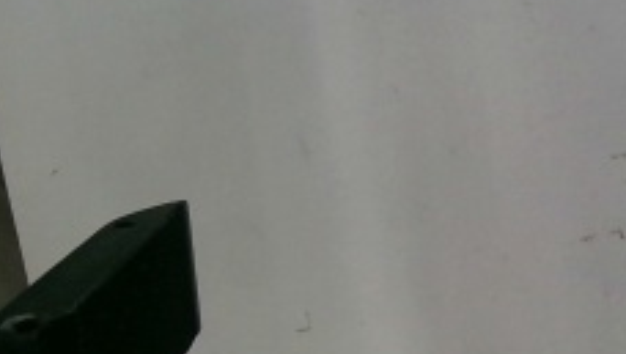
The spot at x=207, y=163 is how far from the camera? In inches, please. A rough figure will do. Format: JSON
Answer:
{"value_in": 9}
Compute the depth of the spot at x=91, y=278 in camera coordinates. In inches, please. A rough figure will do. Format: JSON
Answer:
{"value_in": 3}
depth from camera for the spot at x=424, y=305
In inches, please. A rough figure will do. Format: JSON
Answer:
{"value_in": 8}
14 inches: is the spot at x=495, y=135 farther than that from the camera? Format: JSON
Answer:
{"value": false}
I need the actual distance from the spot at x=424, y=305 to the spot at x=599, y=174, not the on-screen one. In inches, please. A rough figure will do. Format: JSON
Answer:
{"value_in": 3}
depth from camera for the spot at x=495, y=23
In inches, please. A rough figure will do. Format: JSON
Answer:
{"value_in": 8}
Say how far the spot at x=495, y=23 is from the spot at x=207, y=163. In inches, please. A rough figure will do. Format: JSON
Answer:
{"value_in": 5}
